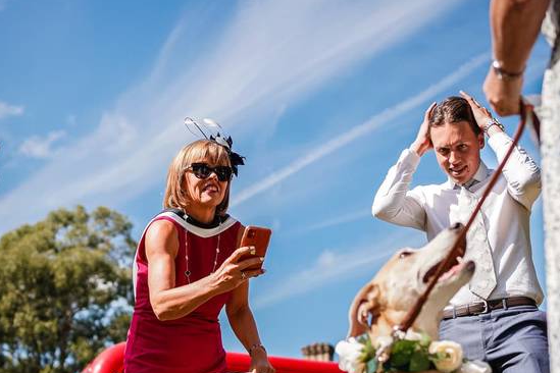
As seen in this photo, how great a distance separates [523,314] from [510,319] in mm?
75

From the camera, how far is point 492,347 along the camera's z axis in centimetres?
402

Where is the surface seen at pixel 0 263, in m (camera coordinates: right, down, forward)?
(-11.31, 3.13, 32.97)

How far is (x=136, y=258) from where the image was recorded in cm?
433

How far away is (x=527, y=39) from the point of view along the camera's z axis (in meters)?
2.55

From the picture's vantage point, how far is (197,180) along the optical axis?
14.3ft

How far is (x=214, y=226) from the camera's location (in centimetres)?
434

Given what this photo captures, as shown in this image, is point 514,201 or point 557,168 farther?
point 514,201

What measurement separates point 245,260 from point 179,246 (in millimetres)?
496

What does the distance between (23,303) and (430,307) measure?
3105 cm

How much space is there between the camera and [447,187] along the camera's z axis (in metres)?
4.83

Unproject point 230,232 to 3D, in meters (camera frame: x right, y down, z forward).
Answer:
(-0.27, 0.25, 4.36)

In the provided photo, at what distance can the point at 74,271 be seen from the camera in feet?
109

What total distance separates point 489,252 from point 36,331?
29566 mm

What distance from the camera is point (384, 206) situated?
15.5 ft

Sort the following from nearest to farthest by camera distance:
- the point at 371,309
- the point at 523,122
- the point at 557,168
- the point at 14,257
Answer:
the point at 557,168 → the point at 523,122 → the point at 371,309 → the point at 14,257

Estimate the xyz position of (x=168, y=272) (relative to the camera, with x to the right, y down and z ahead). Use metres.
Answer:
(-0.54, 0.42, 3.98)

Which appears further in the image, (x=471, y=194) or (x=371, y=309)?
(x=471, y=194)

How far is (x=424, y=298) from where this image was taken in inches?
135

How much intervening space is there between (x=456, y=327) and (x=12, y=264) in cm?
3107

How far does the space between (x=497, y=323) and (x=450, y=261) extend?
2.00 feet

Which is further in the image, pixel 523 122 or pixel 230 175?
pixel 230 175

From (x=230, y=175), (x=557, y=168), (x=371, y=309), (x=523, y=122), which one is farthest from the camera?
(x=230, y=175)
